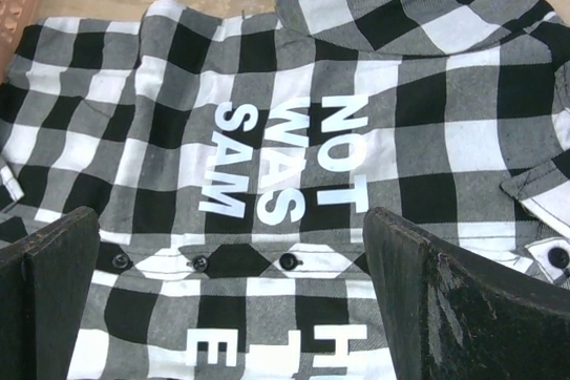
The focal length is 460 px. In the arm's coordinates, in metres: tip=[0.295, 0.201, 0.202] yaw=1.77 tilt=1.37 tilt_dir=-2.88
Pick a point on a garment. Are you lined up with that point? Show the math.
Garment: at (231, 130)
Where the gripper would land if lowered straight down: (318, 308)
Error right in the picture ≈ -0.060 m
Error up in the picture ≈ 0.149 m
Picture right, in the arm's axes = (cos(yaw), sin(yaw)) = (cos(1.77), sin(1.77)) = (-0.198, 0.980)
Picture up, in the arm's axes = (-sin(yaw), cos(yaw)) = (-0.980, -0.198)
Move = error right × picture right + error up × picture up = -0.060 × (-0.198, 0.980) + 0.149 × (-0.980, -0.198) = (-0.134, -0.088) m
Goal = tip + move = (0.295, 0.201) + (-0.134, -0.088) = (0.161, 0.113) m
Distance to move = √((-0.134)² + (-0.088)²) = 0.160 m
Lined up (within 0.02 m)? 0.160 ≥ 0.02, so no
